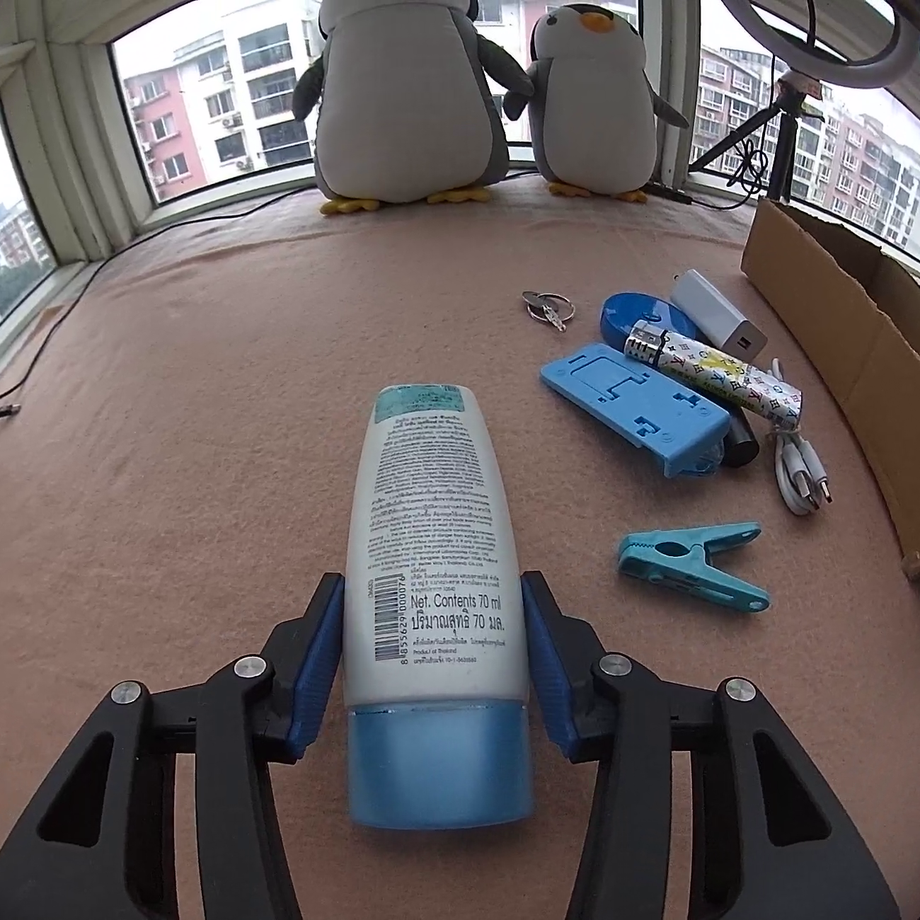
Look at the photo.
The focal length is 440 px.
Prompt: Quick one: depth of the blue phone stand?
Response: 14.1 centimeters

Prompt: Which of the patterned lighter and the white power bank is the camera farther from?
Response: the white power bank

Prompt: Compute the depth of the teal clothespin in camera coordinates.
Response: 10.9 centimeters

